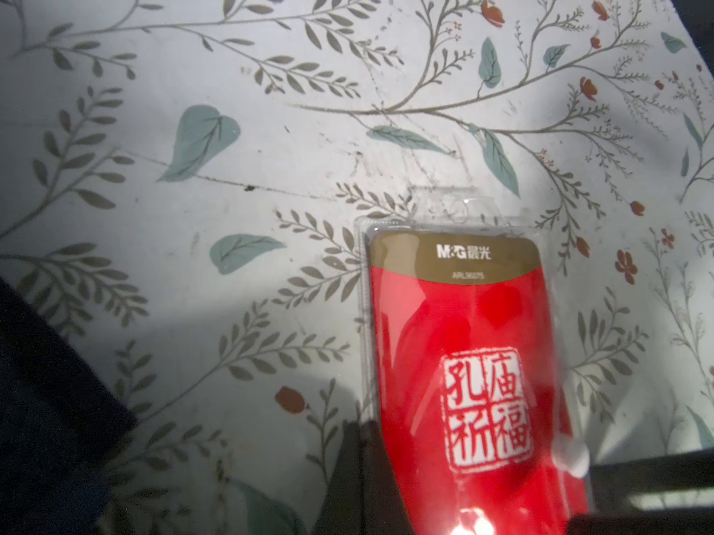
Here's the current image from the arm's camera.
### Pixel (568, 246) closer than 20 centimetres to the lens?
yes

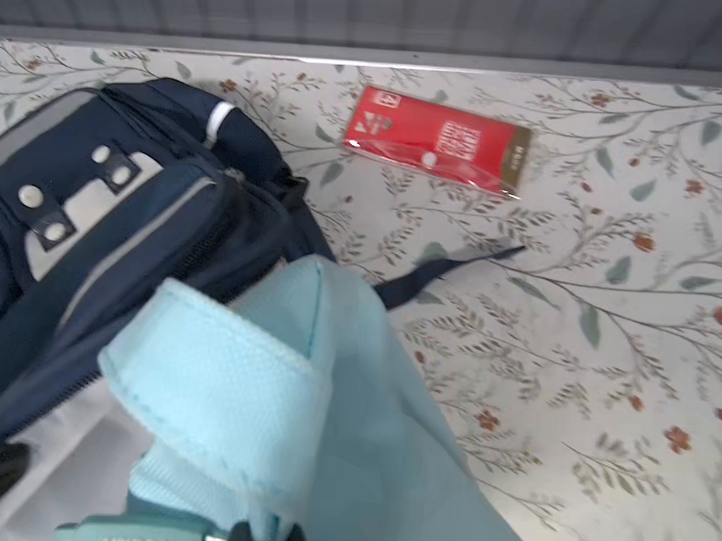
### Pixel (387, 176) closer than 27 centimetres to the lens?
no

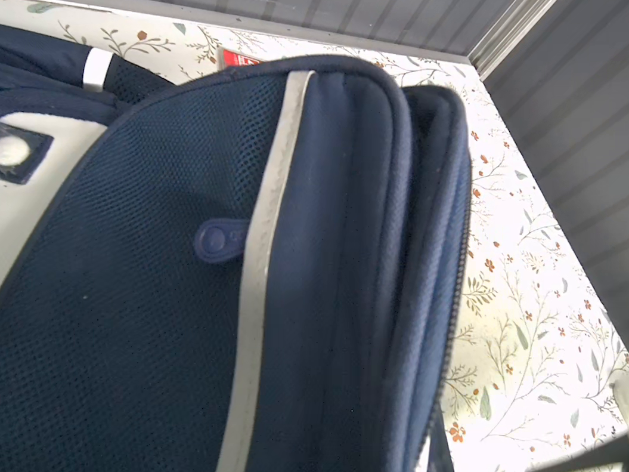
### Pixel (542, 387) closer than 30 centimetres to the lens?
no

